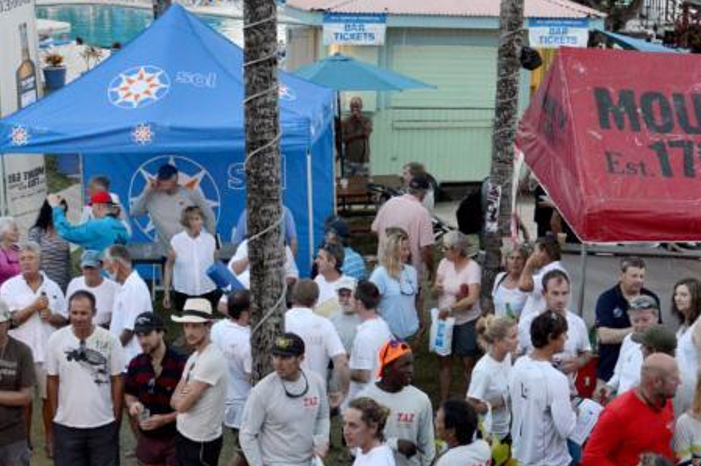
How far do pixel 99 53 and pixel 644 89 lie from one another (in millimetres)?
28630

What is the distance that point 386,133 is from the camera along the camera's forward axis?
17.5 m

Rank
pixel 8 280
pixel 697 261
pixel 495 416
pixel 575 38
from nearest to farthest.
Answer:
pixel 495 416, pixel 8 280, pixel 697 261, pixel 575 38

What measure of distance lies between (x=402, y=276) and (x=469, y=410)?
11.6 ft

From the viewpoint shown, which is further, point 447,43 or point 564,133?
point 447,43

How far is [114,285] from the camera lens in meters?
9.00

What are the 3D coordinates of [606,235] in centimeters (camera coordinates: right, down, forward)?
(159, 2, 735)

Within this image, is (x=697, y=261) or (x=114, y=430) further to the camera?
(x=697, y=261)

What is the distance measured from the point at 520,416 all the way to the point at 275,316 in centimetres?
153

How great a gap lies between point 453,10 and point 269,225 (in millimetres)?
11041

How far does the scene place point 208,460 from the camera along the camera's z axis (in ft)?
22.6

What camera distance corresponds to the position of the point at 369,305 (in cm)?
795

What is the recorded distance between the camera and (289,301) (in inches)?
338

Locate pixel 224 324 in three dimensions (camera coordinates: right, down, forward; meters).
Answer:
(-0.83, 0.60, 7.77)

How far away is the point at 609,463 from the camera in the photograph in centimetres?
632

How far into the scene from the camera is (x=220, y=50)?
40.0 ft

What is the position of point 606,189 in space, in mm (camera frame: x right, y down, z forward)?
(1611, -268, 7477)

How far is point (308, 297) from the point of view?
7.84m

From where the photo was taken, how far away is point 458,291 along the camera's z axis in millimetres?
9302

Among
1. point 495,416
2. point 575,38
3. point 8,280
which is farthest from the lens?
point 575,38

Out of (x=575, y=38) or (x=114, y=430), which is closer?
(x=114, y=430)

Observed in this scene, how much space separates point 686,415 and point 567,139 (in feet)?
7.39

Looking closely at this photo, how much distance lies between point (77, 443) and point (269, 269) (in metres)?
1.79
